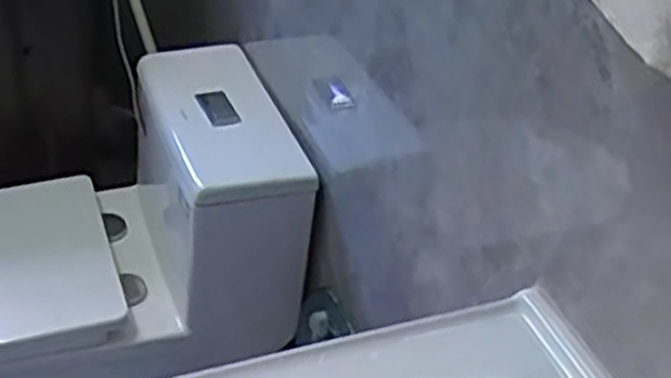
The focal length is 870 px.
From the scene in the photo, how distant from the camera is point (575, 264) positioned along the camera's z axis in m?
0.73

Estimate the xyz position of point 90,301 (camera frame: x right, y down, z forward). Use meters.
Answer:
(-0.487, 0.224, 1.693)

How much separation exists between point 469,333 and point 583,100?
8.14 inches

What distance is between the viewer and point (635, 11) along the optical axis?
45.0cm

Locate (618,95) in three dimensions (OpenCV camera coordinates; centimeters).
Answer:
(20.3, -6.6, 64.5)

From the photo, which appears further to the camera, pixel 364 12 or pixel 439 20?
pixel 364 12

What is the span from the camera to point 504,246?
0.82 metres

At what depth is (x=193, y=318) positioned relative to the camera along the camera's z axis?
4.138 feet

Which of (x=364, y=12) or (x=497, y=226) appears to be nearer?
(x=497, y=226)

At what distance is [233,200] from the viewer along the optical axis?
1168 mm

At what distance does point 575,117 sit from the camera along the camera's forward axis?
69.4cm

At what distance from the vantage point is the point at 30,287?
5.355 ft

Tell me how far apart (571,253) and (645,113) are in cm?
14.9

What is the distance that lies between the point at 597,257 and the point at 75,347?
0.81 m

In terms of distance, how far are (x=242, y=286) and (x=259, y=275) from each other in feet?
0.10

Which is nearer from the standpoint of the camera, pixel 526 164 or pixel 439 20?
pixel 526 164

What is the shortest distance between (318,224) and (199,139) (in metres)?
0.22

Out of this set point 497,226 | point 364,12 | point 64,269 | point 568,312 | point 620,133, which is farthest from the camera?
point 64,269

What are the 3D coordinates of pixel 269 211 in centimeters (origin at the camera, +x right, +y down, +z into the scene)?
(-9.2, 3.2, 119.1)

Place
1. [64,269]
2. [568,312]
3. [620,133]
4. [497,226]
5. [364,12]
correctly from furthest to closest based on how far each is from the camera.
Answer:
[64,269], [364,12], [497,226], [568,312], [620,133]

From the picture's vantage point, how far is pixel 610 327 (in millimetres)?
700

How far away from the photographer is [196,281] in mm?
1235

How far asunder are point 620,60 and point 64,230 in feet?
3.65
